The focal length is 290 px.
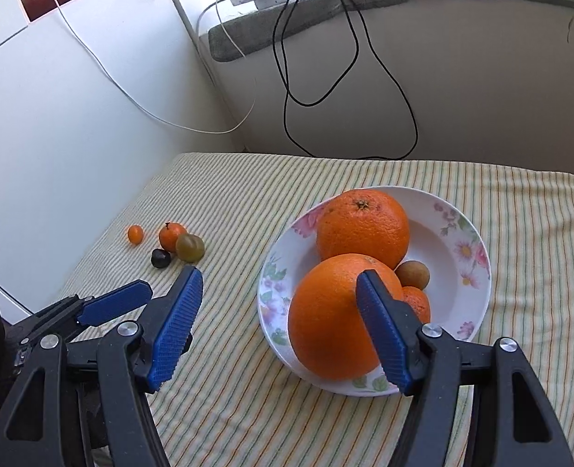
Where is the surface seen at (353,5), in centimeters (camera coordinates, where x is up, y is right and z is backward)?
(33.7, 10.6, -31.8)

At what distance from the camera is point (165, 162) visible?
20.84 inches

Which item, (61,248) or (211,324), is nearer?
(211,324)

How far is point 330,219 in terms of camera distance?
0.207 meters

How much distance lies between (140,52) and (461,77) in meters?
0.574

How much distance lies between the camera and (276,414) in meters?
0.178

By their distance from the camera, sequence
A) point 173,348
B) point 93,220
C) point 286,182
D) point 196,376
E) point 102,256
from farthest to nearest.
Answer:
point 93,220
point 102,256
point 286,182
point 196,376
point 173,348

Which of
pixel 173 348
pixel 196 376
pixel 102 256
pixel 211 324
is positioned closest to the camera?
pixel 173 348

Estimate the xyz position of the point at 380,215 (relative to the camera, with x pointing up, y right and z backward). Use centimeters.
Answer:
(1.2, 6.5, -19.2)

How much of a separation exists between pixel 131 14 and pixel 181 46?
0.144m

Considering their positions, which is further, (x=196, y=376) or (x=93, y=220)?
(x=93, y=220)

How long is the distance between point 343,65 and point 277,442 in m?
0.508

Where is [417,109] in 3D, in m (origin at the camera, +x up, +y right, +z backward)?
(0.206, 0.228, -0.421)

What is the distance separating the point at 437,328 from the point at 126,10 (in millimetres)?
628

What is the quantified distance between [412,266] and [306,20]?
0.413 m

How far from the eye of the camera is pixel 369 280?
4.30 inches

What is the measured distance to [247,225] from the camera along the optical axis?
325 mm

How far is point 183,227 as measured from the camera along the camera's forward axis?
0.337m

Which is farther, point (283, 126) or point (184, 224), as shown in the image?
point (283, 126)

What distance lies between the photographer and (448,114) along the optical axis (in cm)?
39.7

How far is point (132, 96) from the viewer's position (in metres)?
0.428

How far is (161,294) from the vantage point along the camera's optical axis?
0.977 feet

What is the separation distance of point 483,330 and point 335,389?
0.115 m
